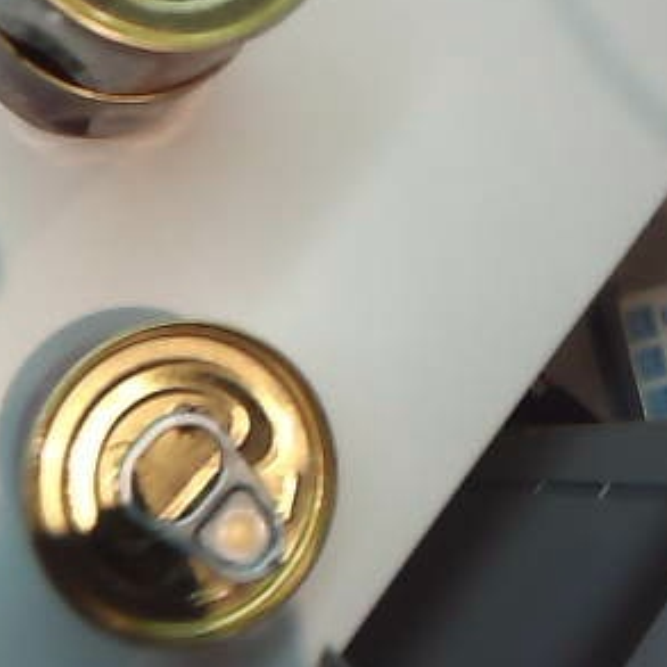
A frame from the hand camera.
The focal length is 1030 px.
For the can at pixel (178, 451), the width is 53 mm.
